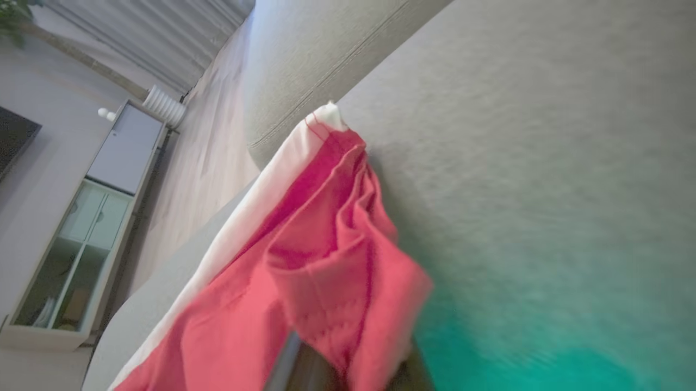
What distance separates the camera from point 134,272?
1787 mm

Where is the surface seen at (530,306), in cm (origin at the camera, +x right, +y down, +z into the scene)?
(5.4, 2.7, 7.9)

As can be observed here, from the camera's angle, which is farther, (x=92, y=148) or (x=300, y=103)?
(x=92, y=148)

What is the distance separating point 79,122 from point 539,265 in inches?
127.95

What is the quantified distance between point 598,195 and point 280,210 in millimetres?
130

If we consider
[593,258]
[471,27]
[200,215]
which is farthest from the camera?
[200,215]

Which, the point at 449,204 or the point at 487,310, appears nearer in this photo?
the point at 487,310

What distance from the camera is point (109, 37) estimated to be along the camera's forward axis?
2.68 metres

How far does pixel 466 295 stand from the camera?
0.299ft

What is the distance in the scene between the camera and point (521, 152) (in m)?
0.10

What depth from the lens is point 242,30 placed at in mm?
2651

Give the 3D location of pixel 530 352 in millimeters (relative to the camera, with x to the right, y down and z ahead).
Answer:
(52, 39, 75)

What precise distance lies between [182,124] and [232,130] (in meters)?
1.55

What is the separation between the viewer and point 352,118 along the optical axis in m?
0.19

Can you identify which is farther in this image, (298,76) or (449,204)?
(298,76)

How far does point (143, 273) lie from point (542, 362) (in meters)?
2.10

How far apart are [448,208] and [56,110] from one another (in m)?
3.25

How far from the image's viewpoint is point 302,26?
0.38m

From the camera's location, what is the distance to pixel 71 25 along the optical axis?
8.108 feet

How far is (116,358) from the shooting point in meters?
0.32

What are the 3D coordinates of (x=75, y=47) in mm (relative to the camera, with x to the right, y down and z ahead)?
(-2465, -1530, 2253)

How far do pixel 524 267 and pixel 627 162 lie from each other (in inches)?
1.72

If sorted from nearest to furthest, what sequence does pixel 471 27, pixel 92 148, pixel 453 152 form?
pixel 453 152 → pixel 471 27 → pixel 92 148
